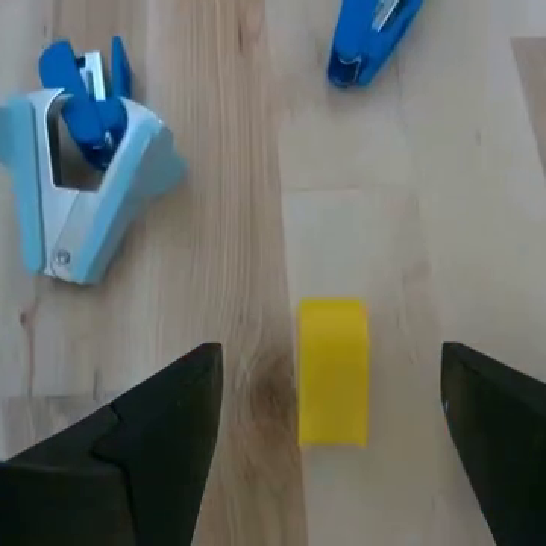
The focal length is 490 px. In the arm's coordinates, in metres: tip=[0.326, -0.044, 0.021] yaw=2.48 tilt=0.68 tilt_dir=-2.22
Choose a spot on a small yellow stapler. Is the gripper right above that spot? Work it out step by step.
Small yellow stapler: pixel (332, 372)
Where the gripper would land: (331, 372)
Offset right in the image ≈ 0.001 m
Offset up in the image ≈ 0.001 m
Image right, in the arm's axes = (cos(yaw), sin(yaw)) = (cos(2.48), sin(2.48)) = (-0.789, 0.614)
Image up, in the arm's axes = (-sin(yaw), cos(yaw)) = (-0.614, -0.789)
Move = offset right · image right + offset up · image up = 0.001 · (-0.789, 0.614) + 0.001 · (-0.614, -0.789) = (-0.001, 0.000) m
New position = tip + move = (0.326, -0.044) + (-0.001, 0.000) = (0.325, -0.044) m
Distance to move = √((-0.001)² + 0.000²) = 0.001 m
Lined up (within 0.02 m)? 0.001 < 0.02, so yes
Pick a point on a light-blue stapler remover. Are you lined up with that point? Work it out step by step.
Light-blue stapler remover: pixel (82, 169)
Where the gripper would land: (331, 372)
Offset right in the image ≈ -0.077 m
Offset up in the image ≈ 0.068 m
Image right, in the arm's axes = (cos(yaw), sin(yaw)) = (cos(2.48), sin(2.48)) = (-0.789, 0.614)
Image up, in the arm's axes = (-sin(yaw), cos(yaw)) = (-0.614, -0.789)
Move = offset right · image right + offset up · image up = -0.077 · (-0.789, 0.614) + 0.068 · (-0.614, -0.789) = (0.019, -0.101) m
New position = tip + move = (0.326, -0.044) + (0.019, -0.101) = (0.345, -0.145) m
Distance to move = √(0.019² + (-0.101)²) = 0.103 m
Lined up (within 0.02 m)? 0.103 ≥ 0.02, so no
